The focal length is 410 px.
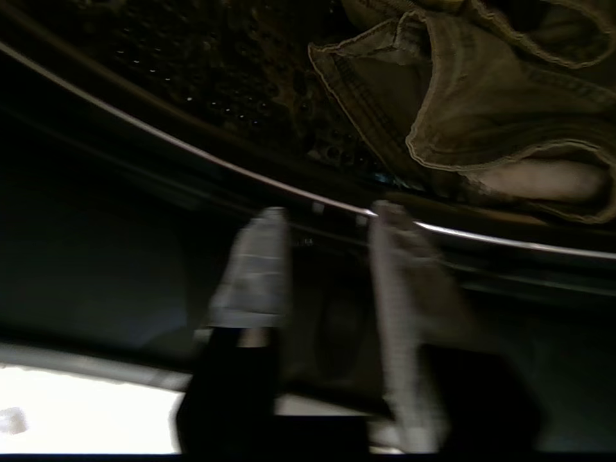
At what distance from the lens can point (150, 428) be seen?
1.721ft

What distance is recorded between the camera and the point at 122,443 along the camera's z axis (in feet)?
1.653

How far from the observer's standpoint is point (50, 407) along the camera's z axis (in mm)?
527

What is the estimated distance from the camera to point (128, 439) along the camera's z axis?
20.68 inches

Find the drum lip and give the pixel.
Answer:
(524, 239)

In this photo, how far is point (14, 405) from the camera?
1.724 feet

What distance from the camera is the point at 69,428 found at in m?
0.526
